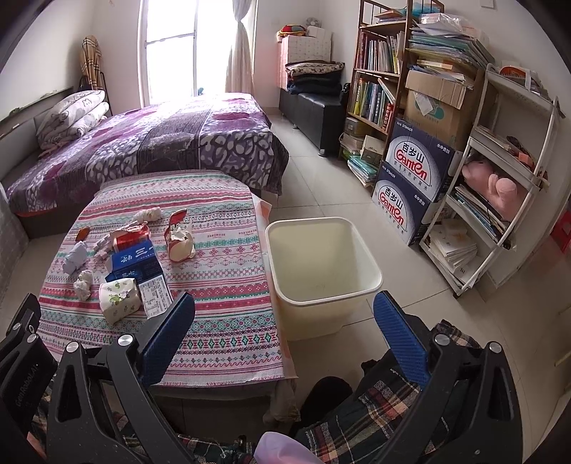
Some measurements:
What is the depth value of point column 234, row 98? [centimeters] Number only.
144.2
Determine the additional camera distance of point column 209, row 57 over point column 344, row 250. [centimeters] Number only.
133.7
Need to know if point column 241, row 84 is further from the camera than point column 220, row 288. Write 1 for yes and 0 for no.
1
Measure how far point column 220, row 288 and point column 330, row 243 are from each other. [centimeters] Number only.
32.7
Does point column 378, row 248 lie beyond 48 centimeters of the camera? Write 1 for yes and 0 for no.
1
